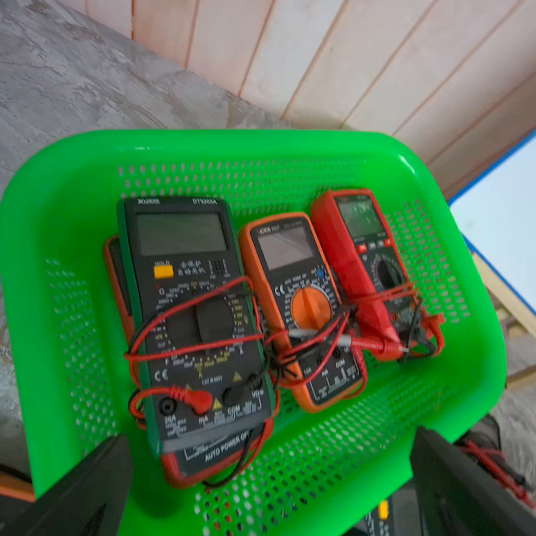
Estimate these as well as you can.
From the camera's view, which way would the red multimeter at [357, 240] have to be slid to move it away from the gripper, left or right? right
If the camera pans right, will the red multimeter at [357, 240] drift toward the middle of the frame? yes
